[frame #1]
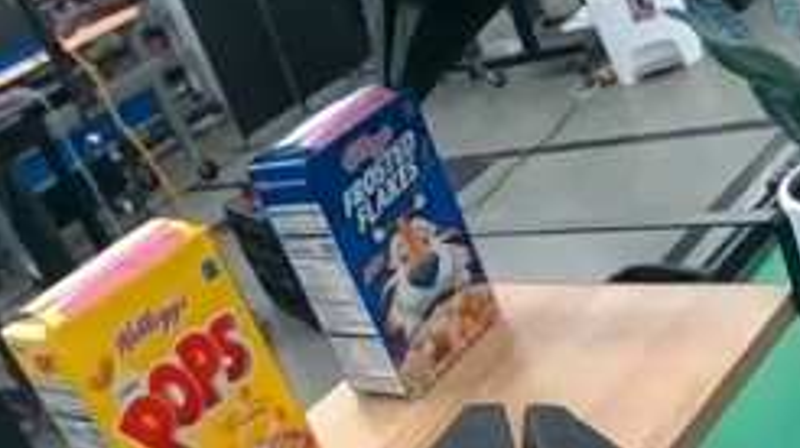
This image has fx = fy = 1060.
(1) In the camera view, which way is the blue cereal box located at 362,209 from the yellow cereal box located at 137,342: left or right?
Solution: Right.
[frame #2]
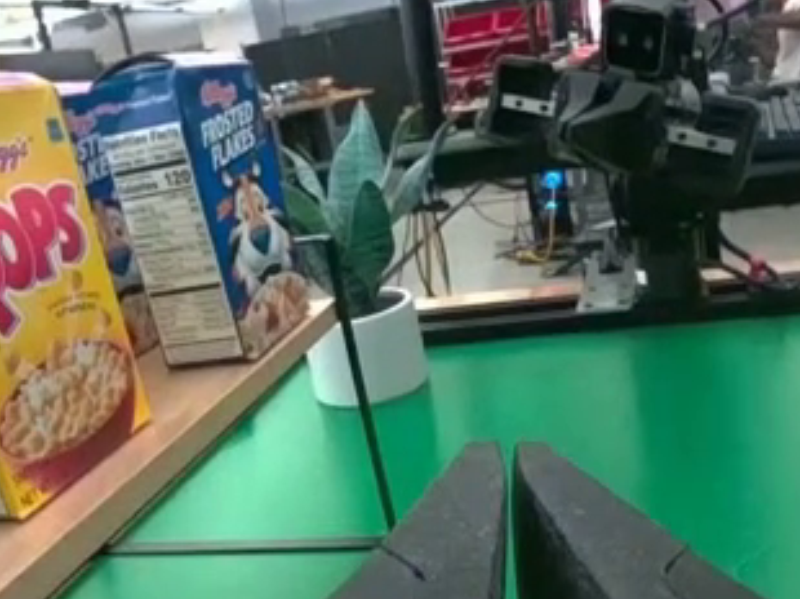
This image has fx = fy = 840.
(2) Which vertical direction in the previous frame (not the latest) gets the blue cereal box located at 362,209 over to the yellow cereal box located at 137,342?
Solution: Down.
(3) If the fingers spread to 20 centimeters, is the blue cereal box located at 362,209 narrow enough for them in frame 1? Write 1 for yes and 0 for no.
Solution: 1
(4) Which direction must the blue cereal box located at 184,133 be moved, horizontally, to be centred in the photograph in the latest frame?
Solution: Right.
